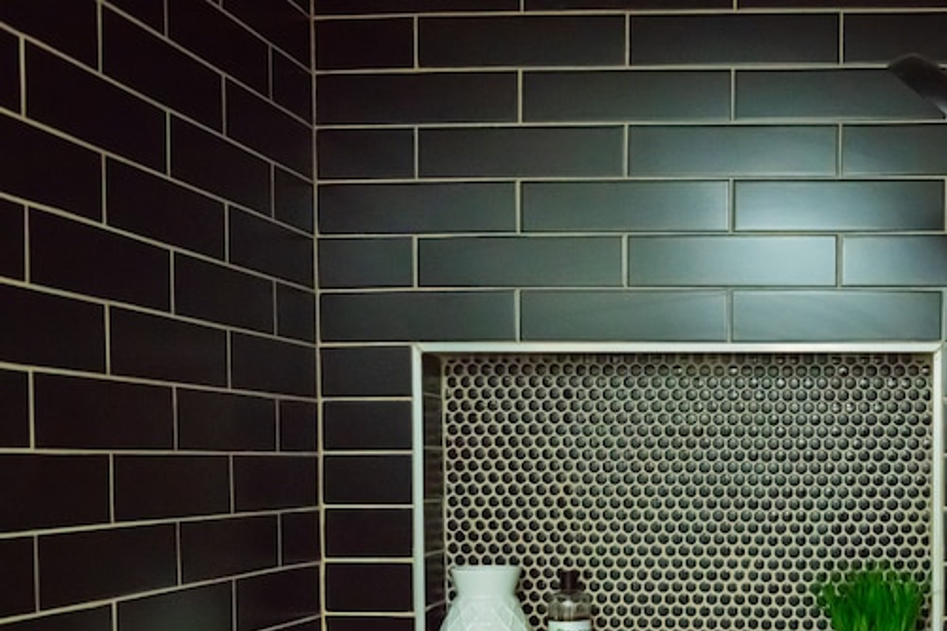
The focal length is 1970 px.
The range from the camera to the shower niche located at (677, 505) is 2.8 meters.
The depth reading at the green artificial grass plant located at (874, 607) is 2.7 meters.
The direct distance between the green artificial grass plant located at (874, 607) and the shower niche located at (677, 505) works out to 0.3 meters.
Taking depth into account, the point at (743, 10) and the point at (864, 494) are 0.7 meters apart.
